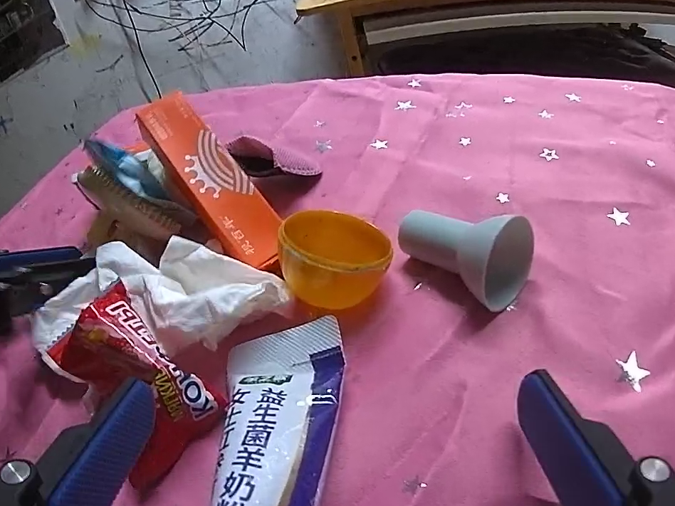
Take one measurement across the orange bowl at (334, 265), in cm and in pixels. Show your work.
Actual span ≈ 3.8 cm
Opposite edges: (279, 254), (386, 269)
Apparent span = √((386 - 279)² + (269 - 254)²) = 108 px
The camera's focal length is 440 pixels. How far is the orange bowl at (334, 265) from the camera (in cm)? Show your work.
Depth = focal length × actual span / apparent span = 440 × 3.8 / 108 = 15.5 cm
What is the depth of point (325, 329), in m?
0.143
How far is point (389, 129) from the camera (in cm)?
26.0
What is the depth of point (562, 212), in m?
0.174
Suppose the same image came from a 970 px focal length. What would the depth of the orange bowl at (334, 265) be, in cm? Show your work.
Depth = focal length × actual span / apparent span = 970 × 3.8 / 108 = 34.1 cm
